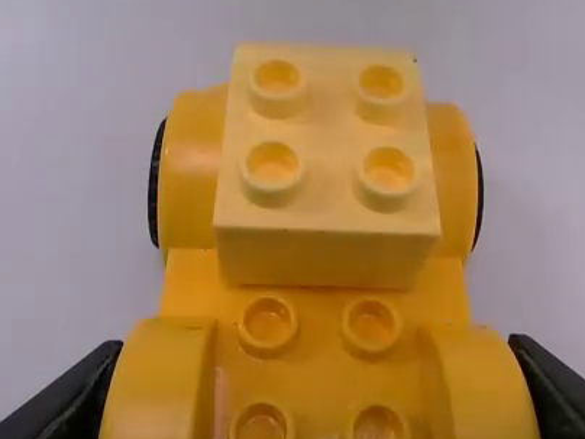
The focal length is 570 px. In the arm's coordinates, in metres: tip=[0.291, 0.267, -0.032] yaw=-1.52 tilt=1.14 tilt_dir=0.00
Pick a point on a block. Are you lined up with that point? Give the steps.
Block: at (327, 203)
Going straight down, the gripper lands at: (318, 371)
Gap right in the picture ≈ -0.002 m
Gap up in the picture ≈ 0.015 m
Picture right, in the arm's axes = (cos(yaw), sin(yaw)) = (cos(-1.52), sin(-1.52)) = (0.051, -0.999)
Picture up, in the arm's axes = (-sin(yaw), cos(yaw)) = (0.999, 0.051)
Move = gap right × picture right + gap up × picture up = -0.002 × (0.051, -0.999) + 0.015 × (0.999, 0.051) = (0.015, 0.003) m
Goal = tip + move = (0.291, 0.267) + (0.015, 0.003) = (0.306, 0.270) m
Length of the move = √(0.015² + 0.003²) = 0.015 m
Lined up (within 0.02 m)? 0.015 < 0.02, so yes
